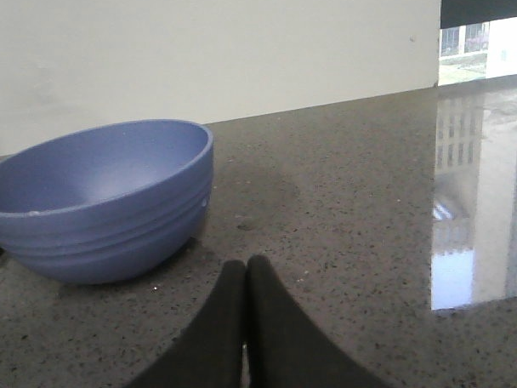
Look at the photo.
<question>Is the bowl near (90, 206) less than 3 inches away from the gripper tips or not? Reply YES or NO.</question>
<answer>NO.</answer>
